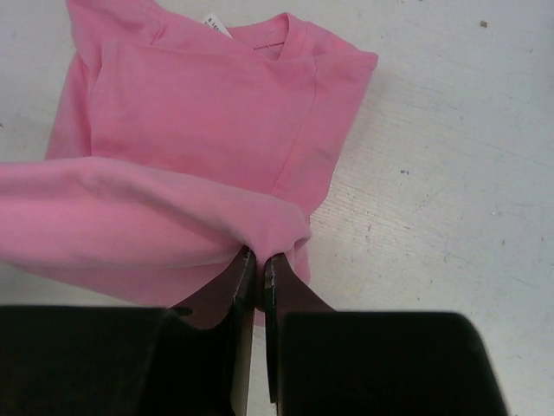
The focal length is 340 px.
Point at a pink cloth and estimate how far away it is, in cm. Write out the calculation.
Location: (196, 140)
Endpoints: (59, 110), (325, 195)
Size in pixels = sqrt((325 - 59)**2 + (195 - 110)**2) = 279 px
True size ~ 23.8 cm
Distance from the camera = focal length * true size / size in pixels = 340 * 23.8 / 279 = 29.0 cm
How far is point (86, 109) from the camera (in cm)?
28.3
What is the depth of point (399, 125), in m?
0.278
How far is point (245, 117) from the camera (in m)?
0.272
